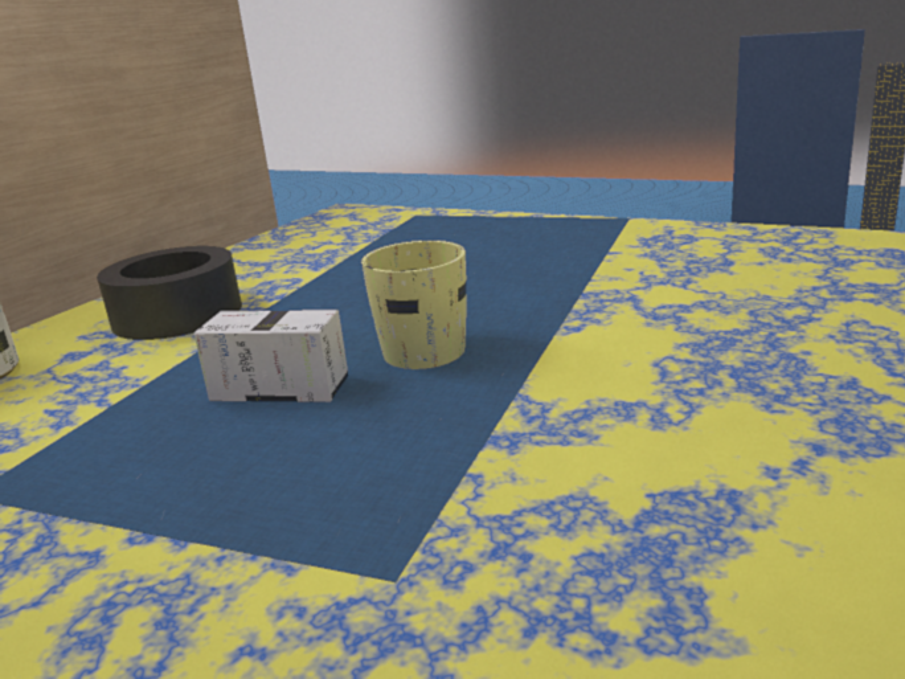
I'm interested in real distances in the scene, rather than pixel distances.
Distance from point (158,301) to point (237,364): 16.4 centimeters
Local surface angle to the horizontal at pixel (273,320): 0 degrees
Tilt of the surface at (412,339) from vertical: 6 degrees
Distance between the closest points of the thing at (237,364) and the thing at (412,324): 2.7 centimeters
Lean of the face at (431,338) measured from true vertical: 6 degrees
